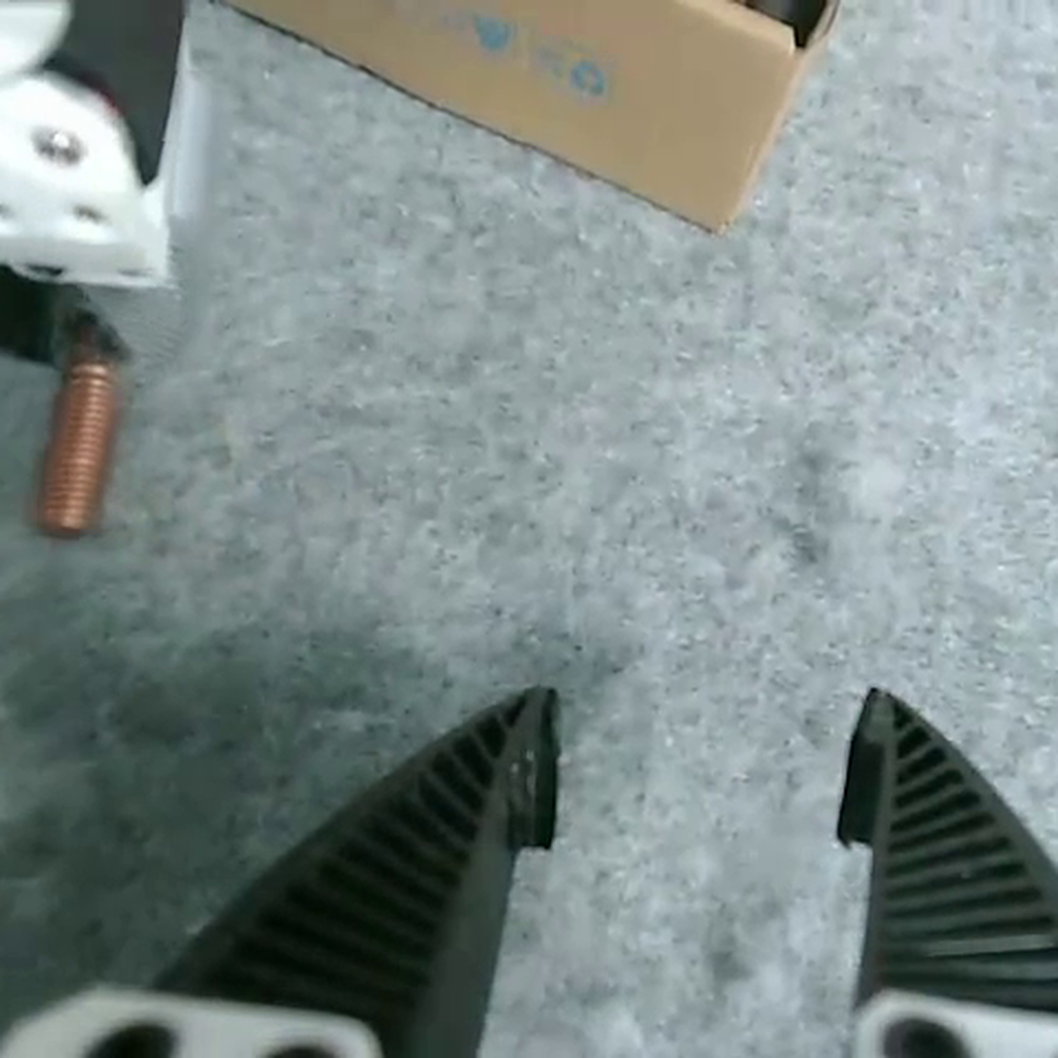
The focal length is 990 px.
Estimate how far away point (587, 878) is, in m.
0.161
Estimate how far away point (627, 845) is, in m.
0.165
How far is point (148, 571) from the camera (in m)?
0.168
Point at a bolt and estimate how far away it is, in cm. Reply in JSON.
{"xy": [87, 402], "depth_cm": 16.6}
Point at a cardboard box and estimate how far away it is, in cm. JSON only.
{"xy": [664, 98], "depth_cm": 20.3}
